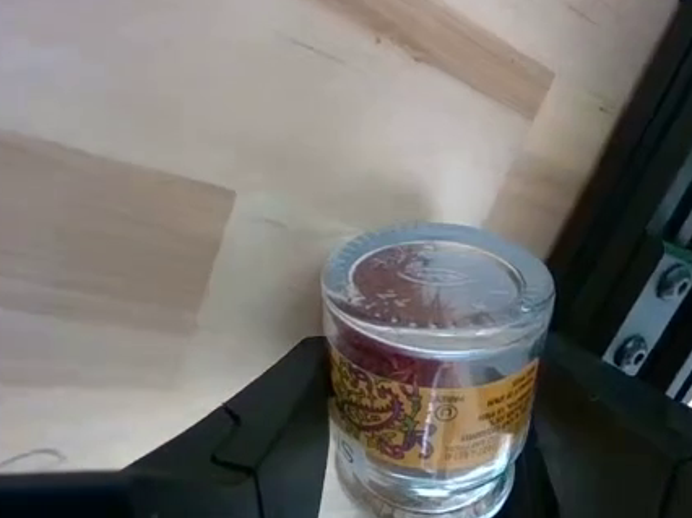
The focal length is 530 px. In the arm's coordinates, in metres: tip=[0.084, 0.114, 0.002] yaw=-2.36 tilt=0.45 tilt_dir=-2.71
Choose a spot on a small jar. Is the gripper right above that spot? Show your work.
Small jar: pixel (436, 291)
Spot straight below the gripper: (440, 364)
Error right in the picture ~ -0.006 m
Error up in the picture ~ 0.023 m
Picture right, in the arm's axes = (cos(yaw), sin(yaw)) = (cos(-2.36), sin(-2.36)) = (-0.710, -0.704)
Picture up, in the arm's axes = (-sin(yaw), cos(yaw)) = (0.704, -0.710)
Move = error right * picture right + error up * picture up = -0.006 * (-0.710, -0.704) + 0.023 * (0.704, -0.710) = (0.020, -0.012) m
New position = tip + move = (0.084, 0.114) + (0.020, -0.012) = (0.104, 0.102) m
Distance to move = sqrt(0.020**2 + (-0.012)**2) = 0.023 m
Lined up (within 0.02 m)? 0.023 >= 0.02, so no
